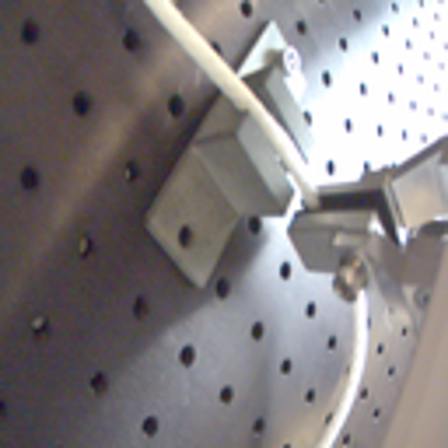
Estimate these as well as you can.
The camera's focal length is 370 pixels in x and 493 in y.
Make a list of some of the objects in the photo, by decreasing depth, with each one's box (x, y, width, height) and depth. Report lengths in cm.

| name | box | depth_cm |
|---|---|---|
| metal bracket | [147, 24, 157, 263] | 12.6 |
| white cable | [144, 0, 174, 206] | 11.8 |

